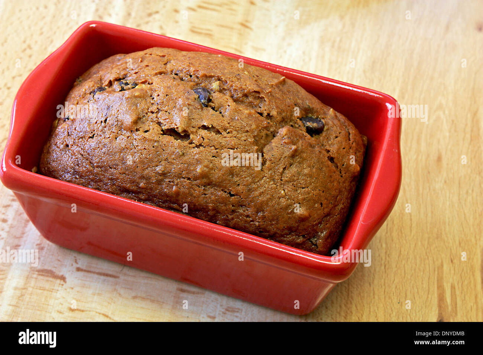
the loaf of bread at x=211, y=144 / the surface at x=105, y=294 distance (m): 0.089
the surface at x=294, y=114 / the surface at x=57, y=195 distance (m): 0.107
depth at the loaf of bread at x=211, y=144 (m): 0.317
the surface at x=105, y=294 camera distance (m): 0.348
